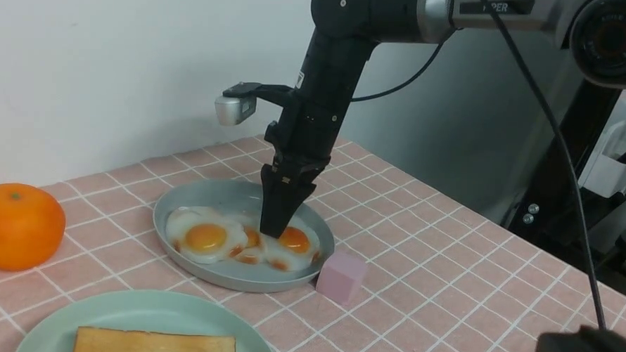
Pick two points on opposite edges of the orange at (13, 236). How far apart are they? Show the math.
True size ≈ 7.2 cm
Endpoints: (13, 183), (13, 270)
Size in pixels = 270 - 183 = 87 px
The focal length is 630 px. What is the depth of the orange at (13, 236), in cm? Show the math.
Distance = focal length * true size / size in pixels = 630 * 7.2 / 87 = 52.1 cm
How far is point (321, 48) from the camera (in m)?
0.581
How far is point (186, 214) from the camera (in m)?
0.688
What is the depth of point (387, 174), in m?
1.009
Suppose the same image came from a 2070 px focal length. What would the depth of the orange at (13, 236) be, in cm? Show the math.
Distance = focal length * true size / size in pixels = 2070 * 7.2 / 87 = 171.3 cm
